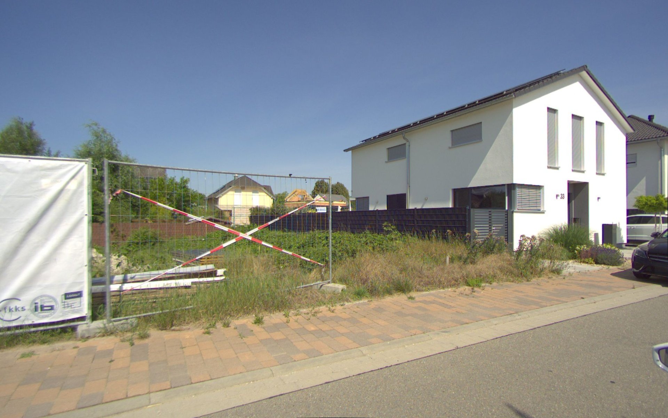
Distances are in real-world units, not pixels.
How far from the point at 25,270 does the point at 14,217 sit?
0.55 metres

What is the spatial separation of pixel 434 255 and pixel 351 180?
1320 centimetres

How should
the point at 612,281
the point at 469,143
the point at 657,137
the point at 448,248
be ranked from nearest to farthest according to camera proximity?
1. the point at 612,281
2. the point at 448,248
3. the point at 469,143
4. the point at 657,137

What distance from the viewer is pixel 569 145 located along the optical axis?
14.7m

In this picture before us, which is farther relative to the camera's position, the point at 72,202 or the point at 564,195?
the point at 564,195

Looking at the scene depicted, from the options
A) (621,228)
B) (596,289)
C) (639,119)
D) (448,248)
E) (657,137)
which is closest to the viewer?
(596,289)

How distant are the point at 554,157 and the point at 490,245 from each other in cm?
772

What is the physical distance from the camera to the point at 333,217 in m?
18.9

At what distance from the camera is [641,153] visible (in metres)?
20.7

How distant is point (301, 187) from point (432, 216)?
1916 inches

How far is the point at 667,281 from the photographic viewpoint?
25.1 ft

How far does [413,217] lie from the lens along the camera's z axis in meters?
13.4

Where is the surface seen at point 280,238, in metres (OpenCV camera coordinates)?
(-2.67, 1.26, 16.46)

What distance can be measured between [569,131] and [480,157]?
4.64 meters

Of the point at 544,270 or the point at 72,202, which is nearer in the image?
the point at 72,202

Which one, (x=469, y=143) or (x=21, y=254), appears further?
(x=469, y=143)

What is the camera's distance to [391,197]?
1851cm

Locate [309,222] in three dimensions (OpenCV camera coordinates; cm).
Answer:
(-173, 64, 2165)

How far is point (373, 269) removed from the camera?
20.7 feet

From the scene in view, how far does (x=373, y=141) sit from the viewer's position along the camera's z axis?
19665mm

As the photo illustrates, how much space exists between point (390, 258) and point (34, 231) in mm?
6368

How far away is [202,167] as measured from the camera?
4690 millimetres

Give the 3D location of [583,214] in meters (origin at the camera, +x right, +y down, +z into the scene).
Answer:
(10.85, 0.10, 15.06)
